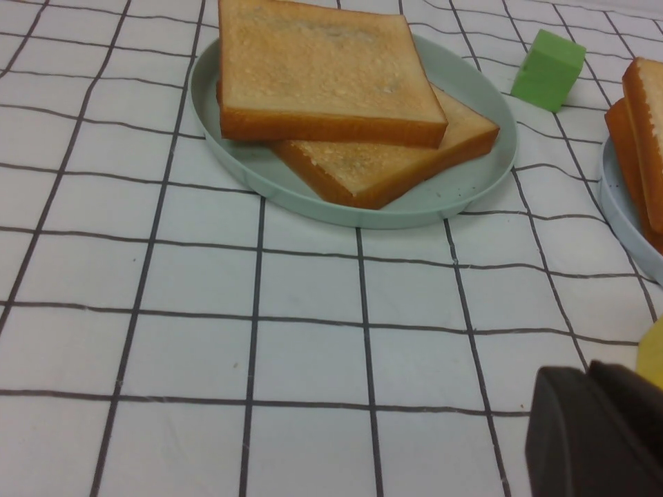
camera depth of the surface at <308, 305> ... 269 mm.
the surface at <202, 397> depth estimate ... 232 mm.
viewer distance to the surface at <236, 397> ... 235 mm.
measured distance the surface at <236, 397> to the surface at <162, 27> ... 267 mm.
